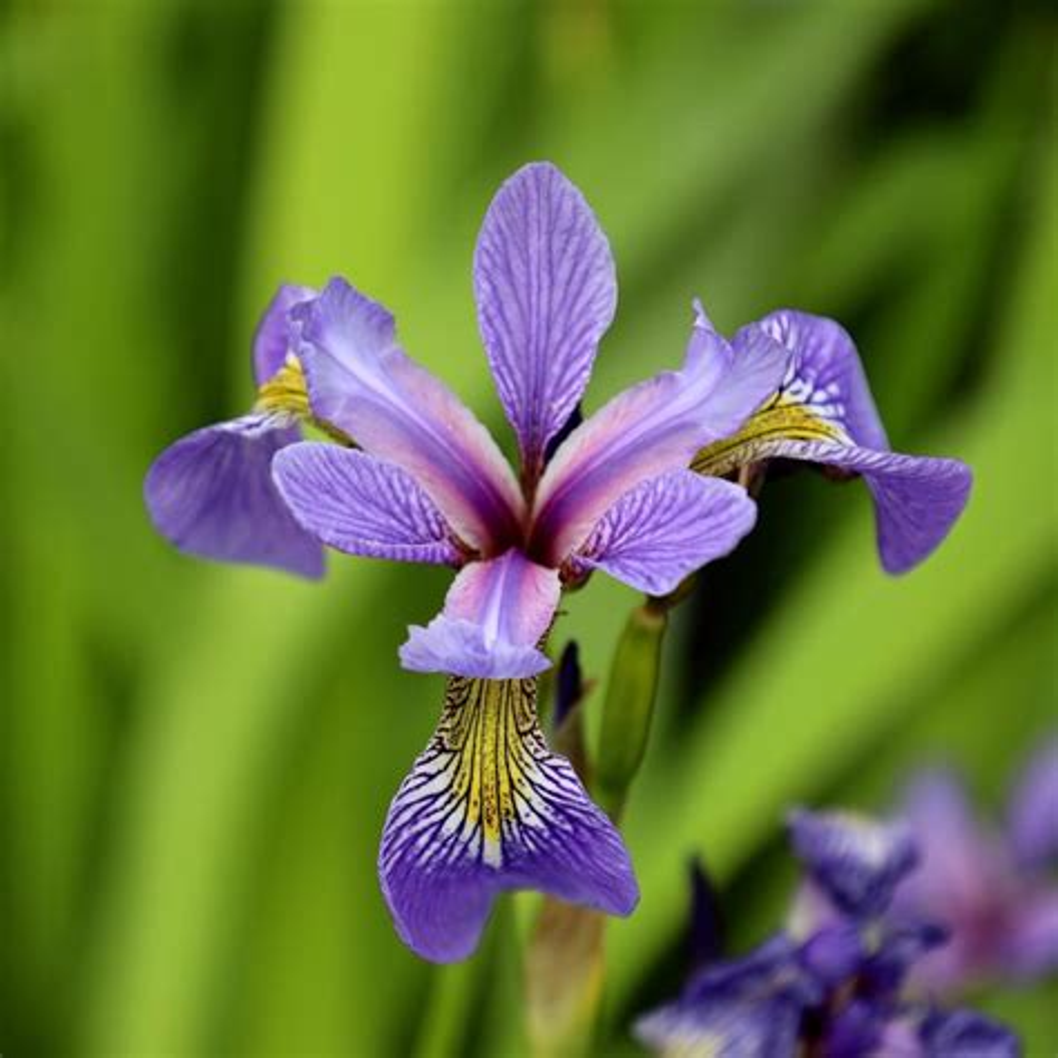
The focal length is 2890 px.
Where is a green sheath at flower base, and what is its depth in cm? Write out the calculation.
Position in the image: (630, 704)
Edges: (608, 813), (650, 601)
Span in pixels = √((650 − 608)² + (813 − 601)²) = 216 px
True span ≈ 2.0 cm
Distance from the camera = focal length × true span / span in pixels = 2890 × 2.0 / 216 = 26.8 cm
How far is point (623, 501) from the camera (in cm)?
25.6
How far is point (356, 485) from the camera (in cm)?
25.6
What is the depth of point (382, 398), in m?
0.264
